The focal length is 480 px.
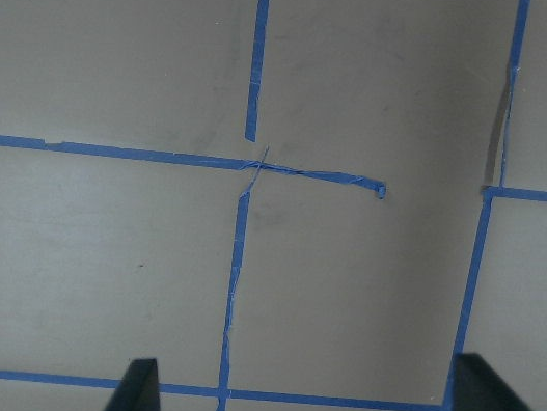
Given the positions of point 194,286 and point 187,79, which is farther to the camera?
point 194,286

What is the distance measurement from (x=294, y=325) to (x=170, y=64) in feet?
0.922

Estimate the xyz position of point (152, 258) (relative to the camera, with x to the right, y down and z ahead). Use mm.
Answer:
(-119, 52, 471)

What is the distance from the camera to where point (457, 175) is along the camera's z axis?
1.541ft

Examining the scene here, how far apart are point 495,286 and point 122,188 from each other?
384 mm

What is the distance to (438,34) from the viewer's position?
1.449ft

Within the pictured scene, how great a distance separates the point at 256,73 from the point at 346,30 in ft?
0.295

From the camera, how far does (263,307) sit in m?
0.487

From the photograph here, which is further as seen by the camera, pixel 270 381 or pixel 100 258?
pixel 270 381

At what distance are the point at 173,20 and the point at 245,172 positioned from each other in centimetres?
15.2

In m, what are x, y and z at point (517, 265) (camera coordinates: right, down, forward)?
(0.246, 0.060, 0.491)

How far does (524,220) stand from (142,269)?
381 millimetres

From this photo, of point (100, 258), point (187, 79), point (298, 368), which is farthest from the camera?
point (298, 368)

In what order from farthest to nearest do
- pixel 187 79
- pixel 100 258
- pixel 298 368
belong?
1. pixel 298 368
2. pixel 100 258
3. pixel 187 79

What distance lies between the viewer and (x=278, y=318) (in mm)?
490

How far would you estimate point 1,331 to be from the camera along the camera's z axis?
479 millimetres

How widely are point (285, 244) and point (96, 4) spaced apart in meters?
0.281

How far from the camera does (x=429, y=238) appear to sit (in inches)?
18.93

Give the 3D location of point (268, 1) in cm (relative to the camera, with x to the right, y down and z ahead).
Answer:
(-0.5, -18.3, 42.9)

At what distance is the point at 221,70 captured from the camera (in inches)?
17.27

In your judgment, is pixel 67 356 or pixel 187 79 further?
pixel 67 356

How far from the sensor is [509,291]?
0.496 meters

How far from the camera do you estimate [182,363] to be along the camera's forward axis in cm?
49.5
